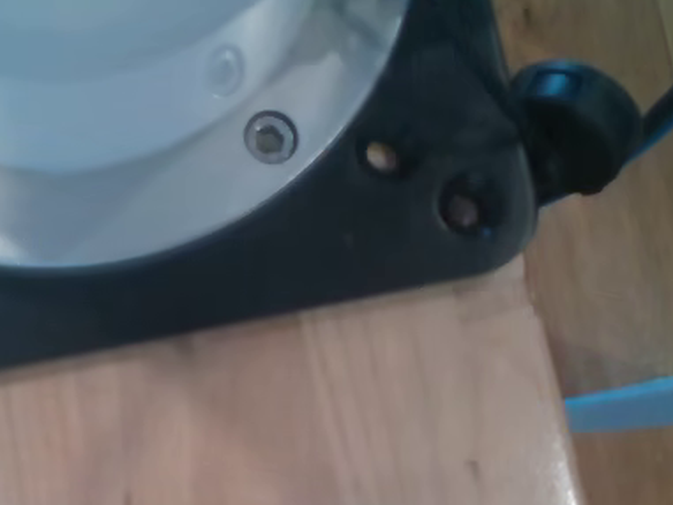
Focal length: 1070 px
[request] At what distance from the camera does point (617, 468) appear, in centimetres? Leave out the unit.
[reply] 103.9
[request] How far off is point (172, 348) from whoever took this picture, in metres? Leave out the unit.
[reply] 0.182
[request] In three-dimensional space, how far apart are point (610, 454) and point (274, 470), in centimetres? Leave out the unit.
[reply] 91.4
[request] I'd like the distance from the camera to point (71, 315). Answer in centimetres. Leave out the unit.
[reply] 16.4
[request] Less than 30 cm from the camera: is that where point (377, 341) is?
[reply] Yes.
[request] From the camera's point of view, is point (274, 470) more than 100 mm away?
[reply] Yes.
